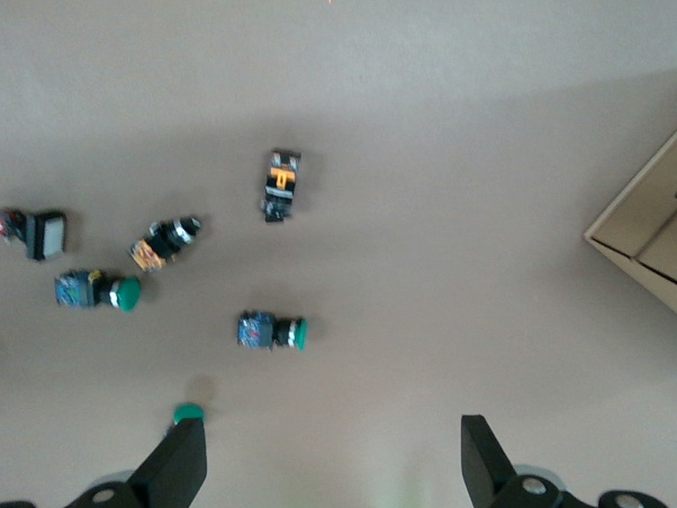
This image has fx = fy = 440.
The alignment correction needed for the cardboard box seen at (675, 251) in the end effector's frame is 305 millimetres right and 44 millimetres up.
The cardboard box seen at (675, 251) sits 392 millimetres from the gripper's fingertips.
